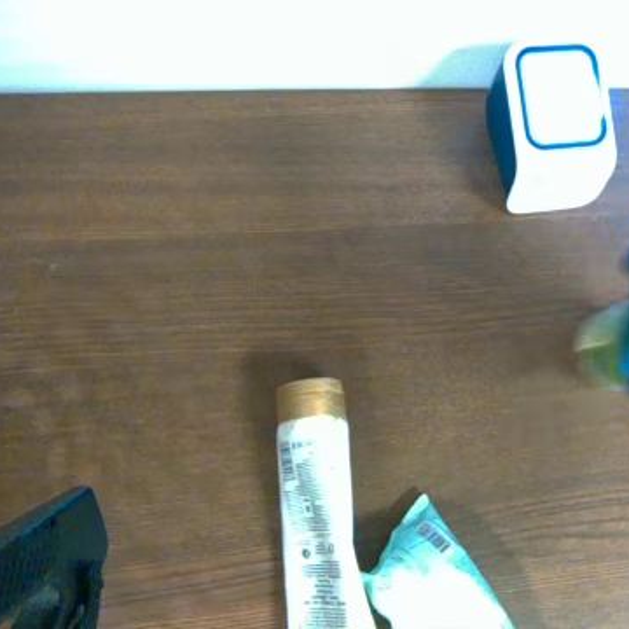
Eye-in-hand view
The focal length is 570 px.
For the fingers to line up with the small white box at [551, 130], the hand should shift 0.130 metres right.
Seen from the wrist camera, the tube at [325, 596] sits off the gripper axis vertically, at 0.236 metres down.
For alignment with the tube at [325, 596], the direction of travel is left.
Measured in the wrist cam image, the small white box's vertical distance from the end effector's aim line is 0.006 metres up.
